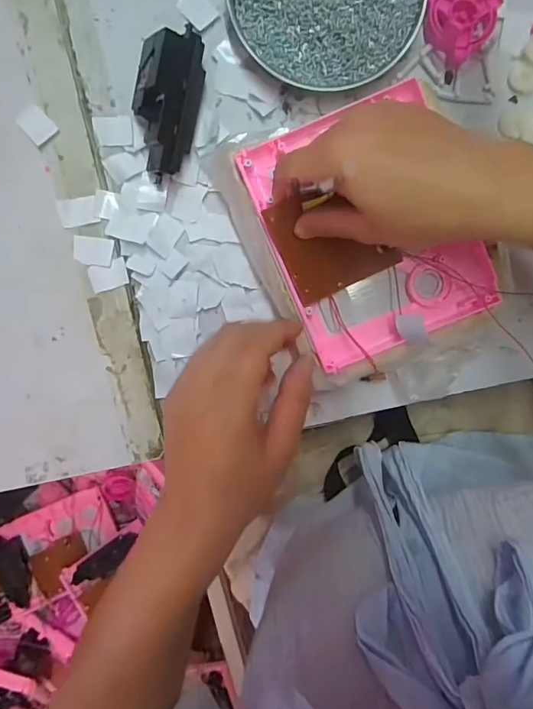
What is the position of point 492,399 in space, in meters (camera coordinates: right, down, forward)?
(0.216, 0.042, 0.425)

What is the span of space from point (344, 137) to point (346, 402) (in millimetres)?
204

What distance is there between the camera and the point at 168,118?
303mm

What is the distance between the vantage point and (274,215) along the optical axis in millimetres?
287

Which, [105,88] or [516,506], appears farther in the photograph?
[105,88]

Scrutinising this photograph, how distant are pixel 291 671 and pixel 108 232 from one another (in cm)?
29.5

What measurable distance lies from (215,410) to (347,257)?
0.139 metres

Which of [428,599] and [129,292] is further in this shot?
[129,292]

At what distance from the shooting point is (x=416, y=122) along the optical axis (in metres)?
0.223

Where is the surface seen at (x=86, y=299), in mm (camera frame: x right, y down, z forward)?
(-136, -43, 350)

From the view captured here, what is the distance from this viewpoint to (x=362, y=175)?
21.5cm

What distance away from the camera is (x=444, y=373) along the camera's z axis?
1.051 feet

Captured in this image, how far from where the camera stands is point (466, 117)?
0.319 metres

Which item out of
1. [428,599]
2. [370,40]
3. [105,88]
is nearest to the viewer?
[428,599]

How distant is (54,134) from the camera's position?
0.329 metres

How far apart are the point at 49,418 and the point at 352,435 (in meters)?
0.259

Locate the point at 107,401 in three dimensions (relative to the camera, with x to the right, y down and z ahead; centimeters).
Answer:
(-12.1, 3.4, 36.1)

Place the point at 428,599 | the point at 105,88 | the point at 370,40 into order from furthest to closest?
the point at 105,88
the point at 370,40
the point at 428,599

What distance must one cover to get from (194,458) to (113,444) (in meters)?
0.145

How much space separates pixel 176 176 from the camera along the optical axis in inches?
13.25

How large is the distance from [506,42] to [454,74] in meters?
0.046

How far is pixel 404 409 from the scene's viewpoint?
0.410 m

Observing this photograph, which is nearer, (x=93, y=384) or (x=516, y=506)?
(x=516, y=506)
